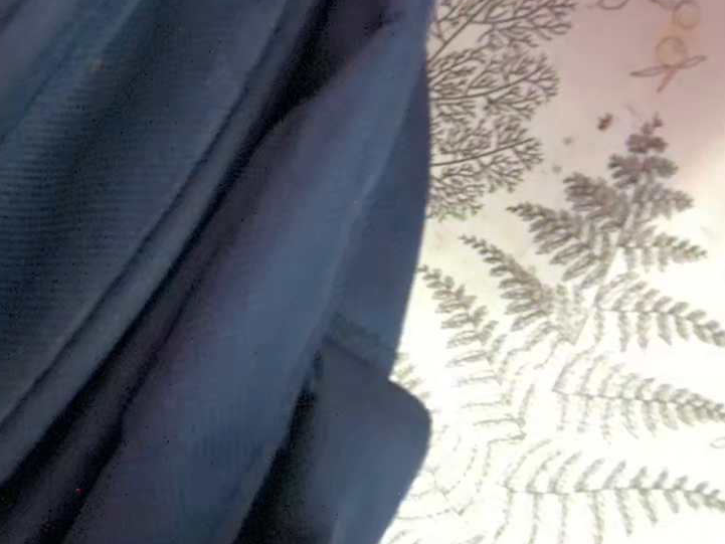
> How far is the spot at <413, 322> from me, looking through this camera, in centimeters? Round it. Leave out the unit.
17
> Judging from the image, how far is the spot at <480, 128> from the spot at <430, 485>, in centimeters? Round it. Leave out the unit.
8
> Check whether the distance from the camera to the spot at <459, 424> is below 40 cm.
yep
